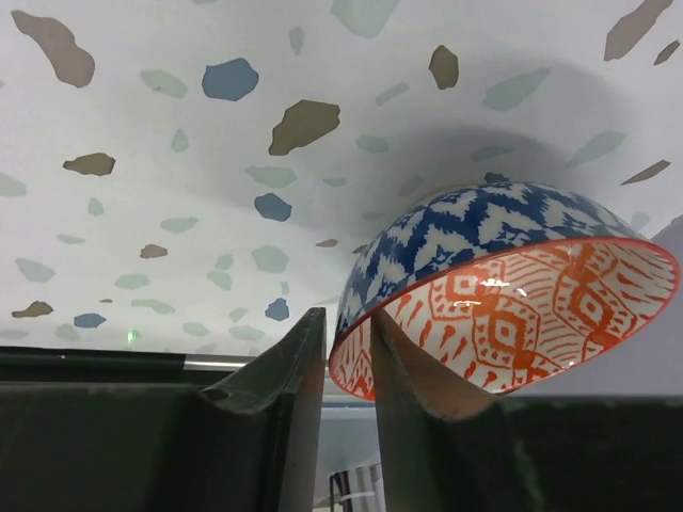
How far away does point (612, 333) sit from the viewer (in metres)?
0.17

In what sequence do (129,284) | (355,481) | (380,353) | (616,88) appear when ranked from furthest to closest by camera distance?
(355,481), (129,284), (616,88), (380,353)

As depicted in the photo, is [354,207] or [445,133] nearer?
[445,133]

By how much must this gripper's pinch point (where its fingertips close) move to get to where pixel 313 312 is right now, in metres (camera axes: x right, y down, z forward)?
(-0.010, -0.002, -0.015)

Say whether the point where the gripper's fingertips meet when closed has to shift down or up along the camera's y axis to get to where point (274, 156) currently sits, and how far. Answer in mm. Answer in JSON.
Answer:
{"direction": "up", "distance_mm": 53}

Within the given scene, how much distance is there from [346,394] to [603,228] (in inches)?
9.88

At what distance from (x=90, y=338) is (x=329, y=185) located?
0.500 feet

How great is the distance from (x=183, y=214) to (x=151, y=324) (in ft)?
0.27

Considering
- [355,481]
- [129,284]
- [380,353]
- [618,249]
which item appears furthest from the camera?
[355,481]

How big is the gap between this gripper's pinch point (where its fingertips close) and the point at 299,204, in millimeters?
44

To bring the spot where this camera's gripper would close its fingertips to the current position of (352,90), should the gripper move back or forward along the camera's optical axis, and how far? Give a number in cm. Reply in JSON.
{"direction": "back", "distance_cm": 2.5}

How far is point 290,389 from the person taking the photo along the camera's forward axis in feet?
0.25

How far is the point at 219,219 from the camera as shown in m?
0.16

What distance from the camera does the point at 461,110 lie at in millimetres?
136

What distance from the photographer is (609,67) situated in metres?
0.13

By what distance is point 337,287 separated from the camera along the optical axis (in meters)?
0.21

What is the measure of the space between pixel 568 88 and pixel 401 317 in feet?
0.34

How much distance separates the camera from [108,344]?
217 millimetres

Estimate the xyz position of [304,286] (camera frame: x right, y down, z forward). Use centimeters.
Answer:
(-2.2, 1.1, 20.2)

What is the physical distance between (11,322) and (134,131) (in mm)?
131

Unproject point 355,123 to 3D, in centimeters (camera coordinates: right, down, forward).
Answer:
(0.2, -4.4, 13.4)

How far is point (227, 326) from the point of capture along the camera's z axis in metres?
0.22

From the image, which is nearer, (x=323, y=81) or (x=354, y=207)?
(x=323, y=81)

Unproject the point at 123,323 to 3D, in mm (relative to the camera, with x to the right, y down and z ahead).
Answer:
(-111, 30, 205)

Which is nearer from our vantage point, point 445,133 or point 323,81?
point 323,81

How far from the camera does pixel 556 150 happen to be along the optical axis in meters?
0.16

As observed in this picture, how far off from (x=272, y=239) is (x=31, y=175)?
3.24 inches
